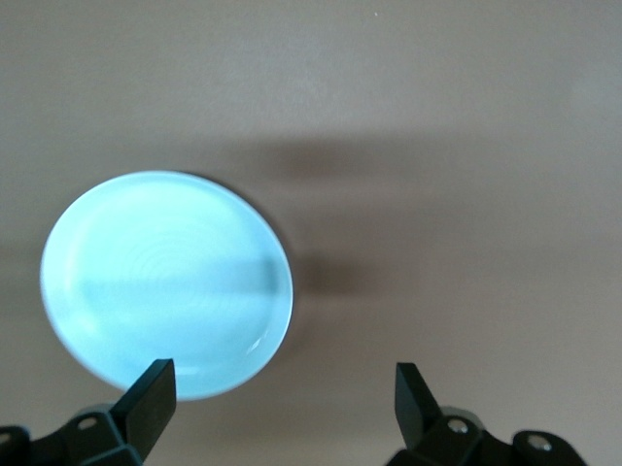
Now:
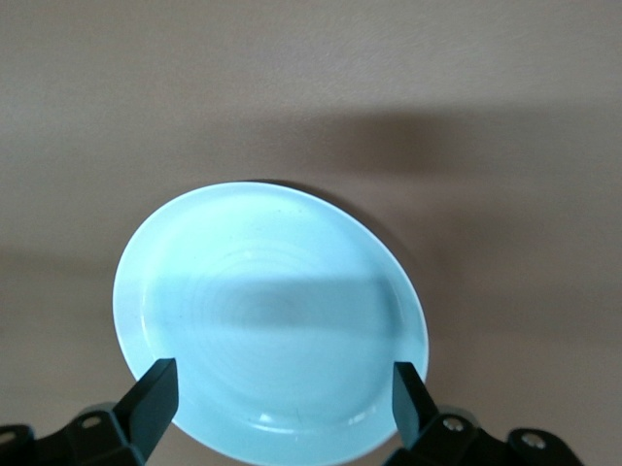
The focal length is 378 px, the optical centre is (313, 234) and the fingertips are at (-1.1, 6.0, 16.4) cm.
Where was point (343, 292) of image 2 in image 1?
[235, 261]
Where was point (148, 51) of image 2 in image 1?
[65, 73]
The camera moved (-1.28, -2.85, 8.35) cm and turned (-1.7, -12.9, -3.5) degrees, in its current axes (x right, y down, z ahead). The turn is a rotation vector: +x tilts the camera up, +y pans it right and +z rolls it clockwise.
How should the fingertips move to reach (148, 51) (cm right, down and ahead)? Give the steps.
In image 1: (65, 73)
Lens distortion: small
With the camera's turn undone = (65, 73) rotated by (1.7, 12.9, 3.5) degrees = (180, 67)
Disparity in x = 180 - 148 = 32 px
Pixels from centre = 180 - 313 = -133 px
Depth = (focal length · move right - pixels from centre · move ahead) / disparity = (378 · (-1.28) - (-133) · 8.35) / 32 = (-483.84 - (-1110.55)) / 32 = 626.71 / 32 = 19.6 cm
Right of the camera ≈ -8.7 cm
Down from the camera ≈ -9.6 cm
From the fingertips = (right, down, depth) - fingertips = (-8.7, -9.6, 19.6) - (-1.1, 6.0, 16.4) = (-7.6, -15.6, 3.2) cm
Between the fingers? no
